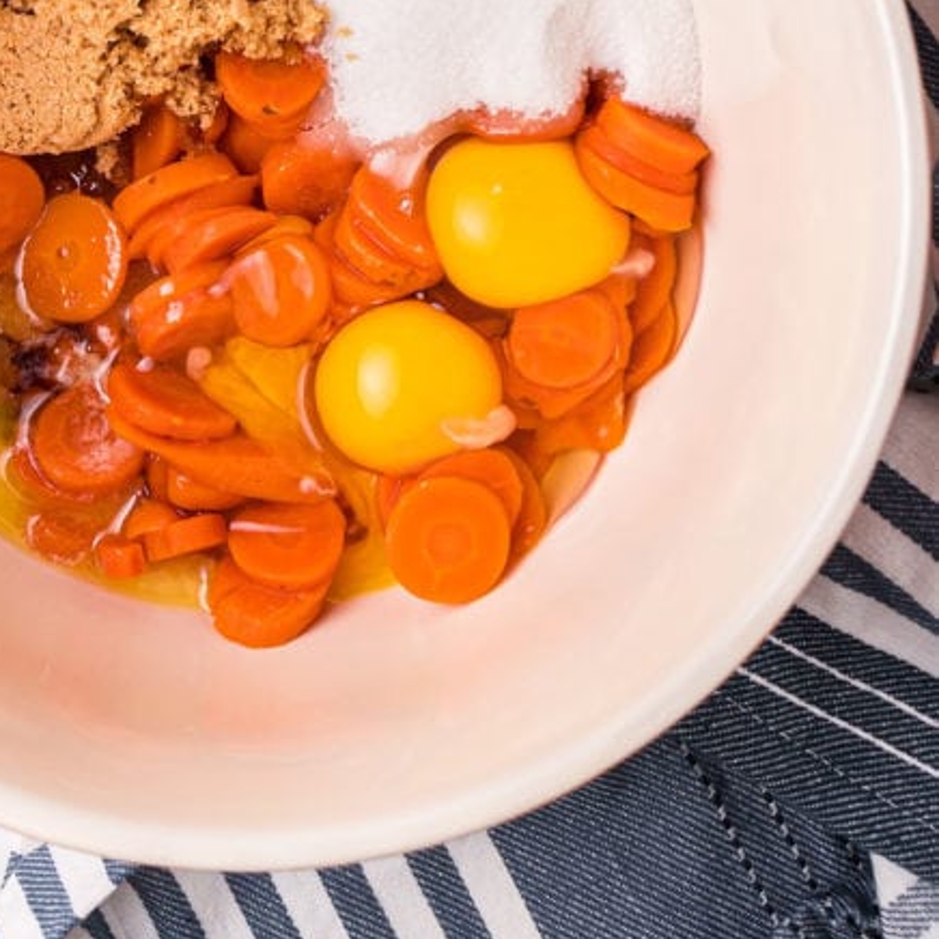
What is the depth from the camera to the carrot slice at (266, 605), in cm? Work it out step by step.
Edges: (207, 603), (326, 603)
Actual size across the line of sight ≈ 2.6 cm
Size in the image = 326 - 207 = 119 px
Focal length ≈ 3070 px
Depth = focal length · actual size / size in the image = 3070 · 2.6 / 119 = 67.1 cm
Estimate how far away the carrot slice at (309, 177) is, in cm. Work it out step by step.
Edges: (259, 169), (356, 169)
Actual size across the line of sight ≈ 2.1 cm
Size in the image = 356 - 259 = 97 px
Depth = focal length · actual size / size in the image = 3070 · 2.1 / 97 = 66.5 cm
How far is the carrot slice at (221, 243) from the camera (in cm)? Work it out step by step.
Edges: (152, 260), (273, 216)
Actual size across the line of sight ≈ 2.8 cm
Size in the image = √((273 - 152)² + (260 - 216)²) = 129 px
Depth = focal length · actual size / size in the image = 3070 · 2.8 / 129 = 66.6 cm
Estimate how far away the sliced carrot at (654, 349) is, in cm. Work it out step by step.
Edges: (672, 304), (629, 394)
Actual size across the line of sight ≈ 2.2 cm
Size in the image = √((672 - 629)² + (394 - 304)²) = 100 px
Depth = focal length · actual size / size in the image = 3070 · 2.2 / 100 = 67.5 cm
